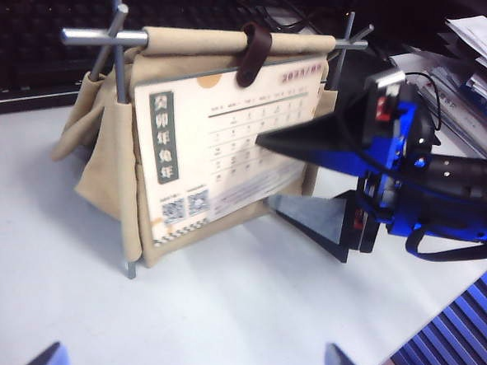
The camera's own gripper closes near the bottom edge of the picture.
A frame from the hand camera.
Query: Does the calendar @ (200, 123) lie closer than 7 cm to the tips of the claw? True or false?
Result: false
